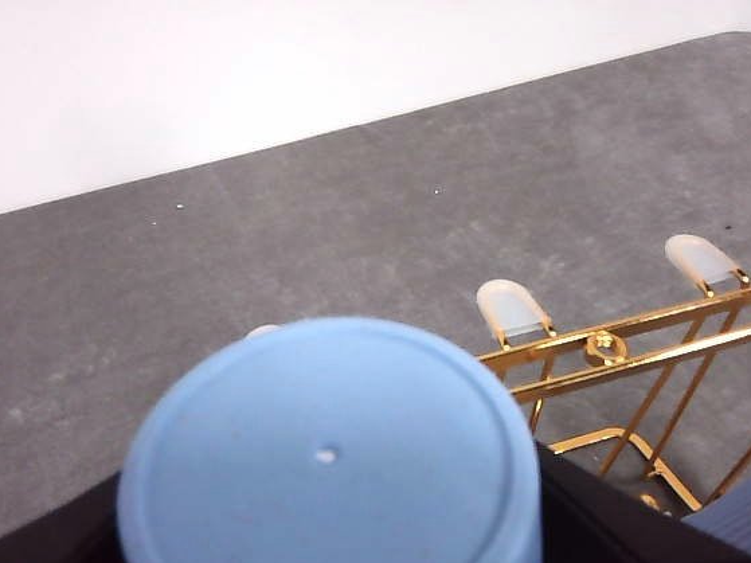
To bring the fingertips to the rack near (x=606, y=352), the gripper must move 2.8 inches to the right, 0.2 inches up and 1.6 inches forward.
